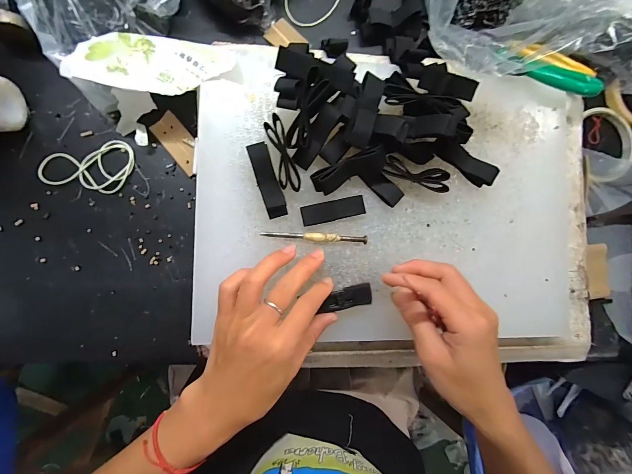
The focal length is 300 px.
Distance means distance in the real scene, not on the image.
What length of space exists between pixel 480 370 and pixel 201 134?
0.948 feet

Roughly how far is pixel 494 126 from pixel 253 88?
23.4 centimetres

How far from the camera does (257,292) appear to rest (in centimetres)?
22.3

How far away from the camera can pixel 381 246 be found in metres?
0.282

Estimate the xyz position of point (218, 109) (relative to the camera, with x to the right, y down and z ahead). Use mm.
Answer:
(-85, -112, 266)

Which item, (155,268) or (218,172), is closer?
(218,172)

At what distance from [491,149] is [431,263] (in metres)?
0.142

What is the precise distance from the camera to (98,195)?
11.56 inches

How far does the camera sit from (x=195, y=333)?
0.257 meters

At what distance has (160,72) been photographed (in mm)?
259

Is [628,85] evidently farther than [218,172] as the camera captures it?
Yes

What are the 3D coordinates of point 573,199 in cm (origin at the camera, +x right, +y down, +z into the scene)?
(27.6, -4.0, 32.6)

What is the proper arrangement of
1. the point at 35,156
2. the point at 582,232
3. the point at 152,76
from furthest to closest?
the point at 582,232 → the point at 35,156 → the point at 152,76

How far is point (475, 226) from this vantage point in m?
0.294

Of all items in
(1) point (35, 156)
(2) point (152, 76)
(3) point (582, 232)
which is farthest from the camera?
(3) point (582, 232)

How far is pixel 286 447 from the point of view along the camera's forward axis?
0.267 m

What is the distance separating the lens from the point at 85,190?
292 millimetres

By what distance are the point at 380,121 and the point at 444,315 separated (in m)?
0.161

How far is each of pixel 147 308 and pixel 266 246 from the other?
5.34 inches

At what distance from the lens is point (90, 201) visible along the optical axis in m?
0.292

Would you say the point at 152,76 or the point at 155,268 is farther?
the point at 155,268

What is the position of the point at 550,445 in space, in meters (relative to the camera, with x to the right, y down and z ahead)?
(0.438, 0.390, 0.567)

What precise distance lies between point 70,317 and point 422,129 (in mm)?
368
